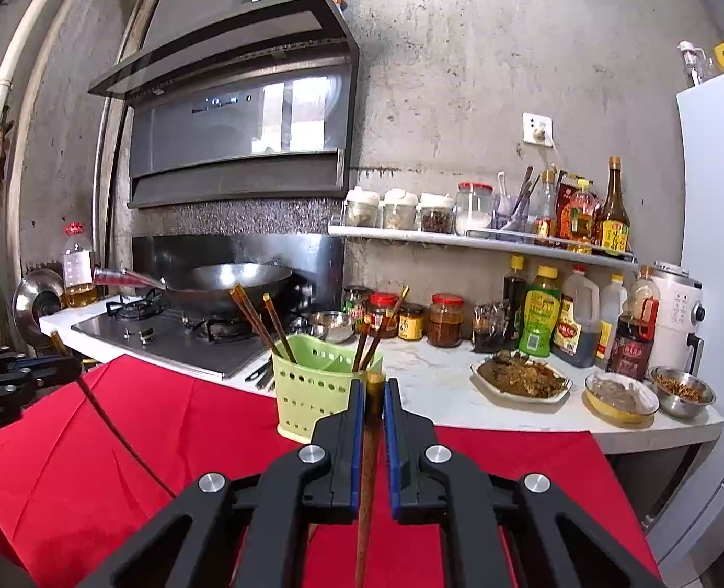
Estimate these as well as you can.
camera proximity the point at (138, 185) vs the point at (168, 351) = the point at (168, 351)
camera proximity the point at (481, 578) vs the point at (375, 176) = the point at (481, 578)
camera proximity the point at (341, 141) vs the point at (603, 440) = the point at (603, 440)
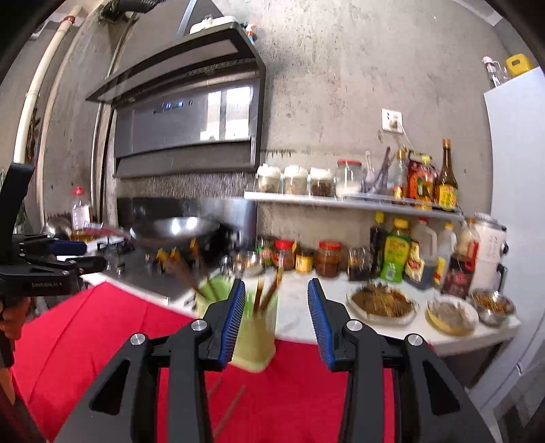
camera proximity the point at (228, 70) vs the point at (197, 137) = the point at (228, 70)
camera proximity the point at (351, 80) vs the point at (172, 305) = the point at (172, 305)
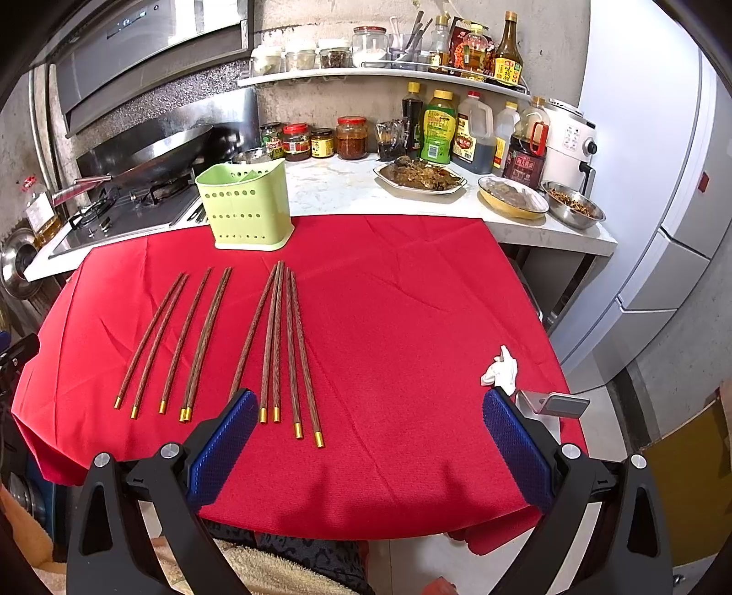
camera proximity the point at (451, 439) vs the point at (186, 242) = the point at (451, 439)
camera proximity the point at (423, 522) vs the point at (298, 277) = the point at (423, 522)
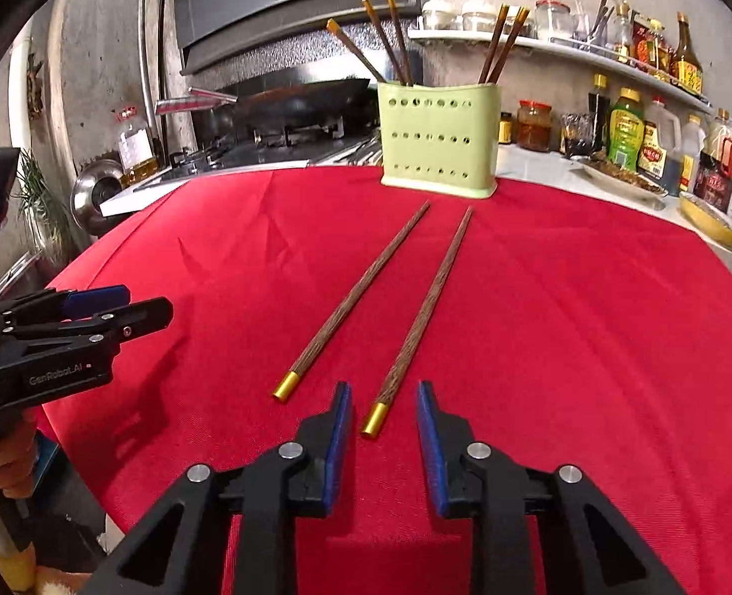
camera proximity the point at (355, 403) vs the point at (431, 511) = the point at (431, 511)
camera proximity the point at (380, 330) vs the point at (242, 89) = the point at (380, 330)
